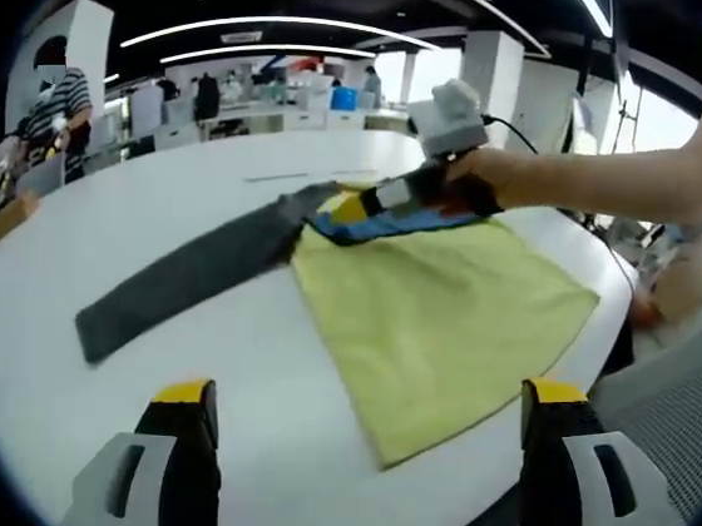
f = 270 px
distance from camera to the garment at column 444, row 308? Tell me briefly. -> Measured from the camera, the garment at column 444, row 308 is 24.4 centimetres away.
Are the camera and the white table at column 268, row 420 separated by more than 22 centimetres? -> no
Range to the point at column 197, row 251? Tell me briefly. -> Looking through the camera, the point at column 197, row 251 is about 28.1 centimetres away.
